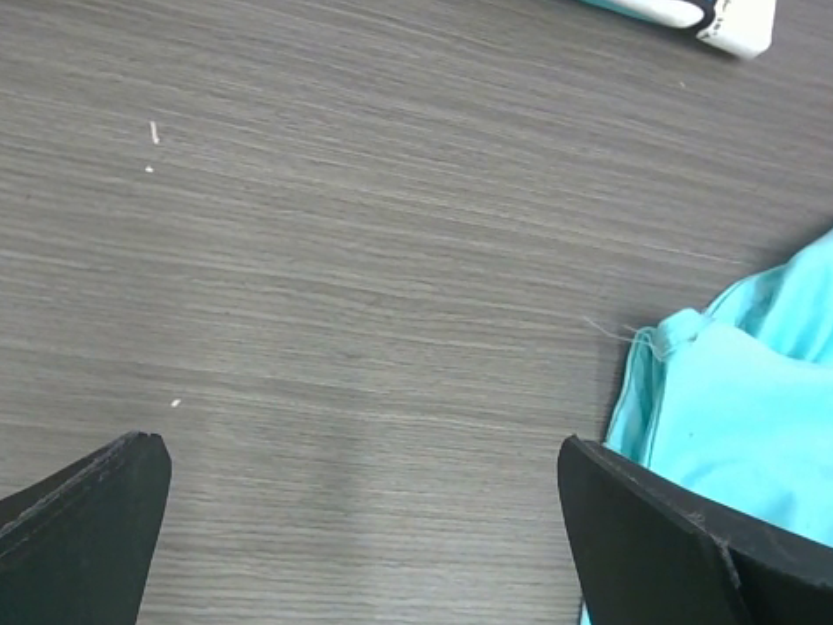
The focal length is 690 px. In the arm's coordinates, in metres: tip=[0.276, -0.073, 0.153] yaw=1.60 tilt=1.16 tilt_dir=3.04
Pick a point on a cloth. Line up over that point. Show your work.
Cloth: pixel (783, 401)
Going straight down, the gripper lands at: (270, 499)
Gap right in the picture: about 0.230 m
Gap up in the picture: about 0.044 m
Picture right, in the arm's axes = (cos(yaw), sin(yaw)) = (cos(1.60), sin(1.60)) = (-0.029, 1.000)
Picture up, in the arm's axes = (-sin(yaw), cos(yaw)) = (-1.000, -0.029)
Move = gap right * picture right + gap up * picture up = 0.230 * (-0.029, 1.000) + 0.044 * (-1.000, -0.029) = (-0.051, 0.229) m
New position = tip + move = (0.276, -0.073) + (-0.051, 0.229) = (0.225, 0.156) m
Distance to move = sqrt((-0.051)^2 + 0.229^2) = 0.235 m
Already lined up (within 0.02 m)? 0.235 >= 0.02, so no
